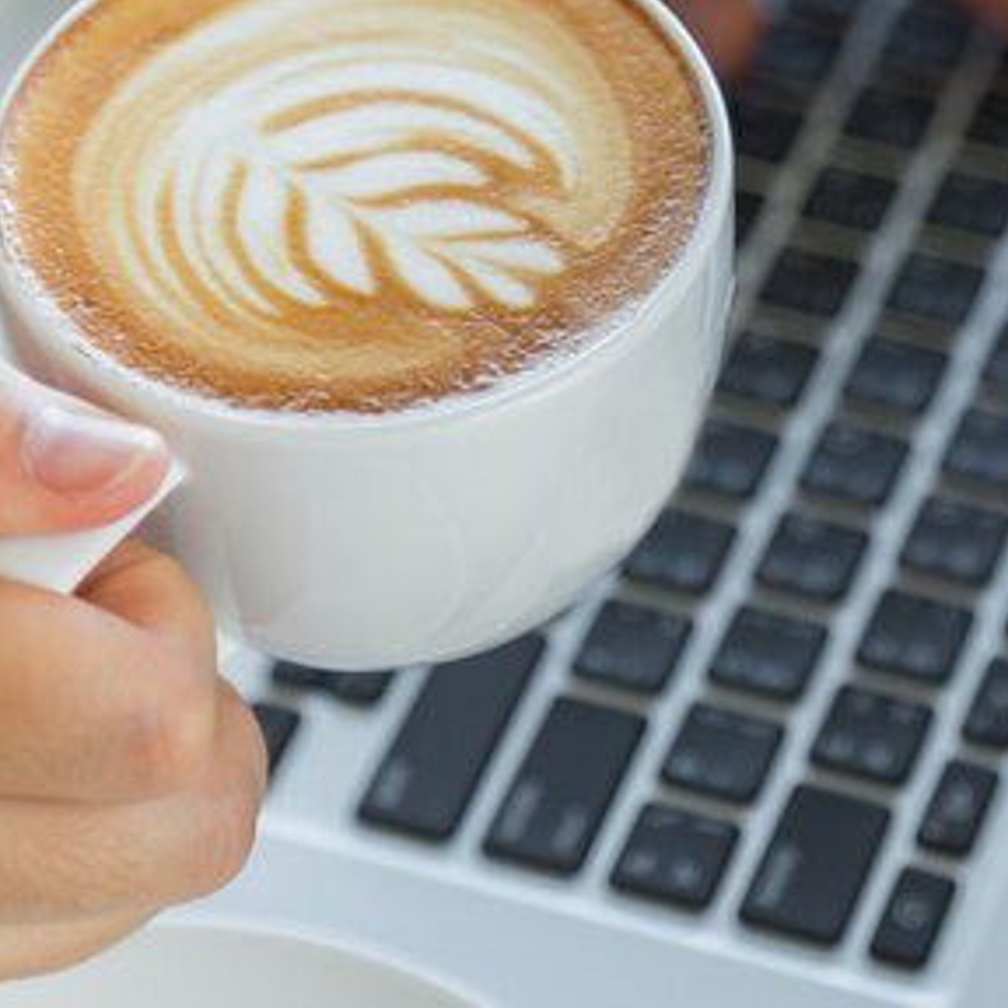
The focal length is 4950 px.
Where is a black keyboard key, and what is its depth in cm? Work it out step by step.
Pixel: (449, 740)
Endpoints: (390, 827), (530, 635)
Size in the image = √((530 - 390)² + (827 - 635)²) = 238 px
Real size ≈ 3.3 cm
Depth = focal length · real size / size in the image = 4950 · 3.3 / 238 = 68.6 cm
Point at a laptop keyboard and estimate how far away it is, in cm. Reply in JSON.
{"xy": [908, 362], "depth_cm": 73.8}
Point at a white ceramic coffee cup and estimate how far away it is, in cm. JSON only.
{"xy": [407, 474], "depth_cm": 53.9}
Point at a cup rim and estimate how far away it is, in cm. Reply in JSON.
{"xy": [453, 404], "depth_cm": 54.0}
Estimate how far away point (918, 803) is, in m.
0.67
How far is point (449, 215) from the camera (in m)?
0.56
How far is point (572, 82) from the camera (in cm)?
57.6
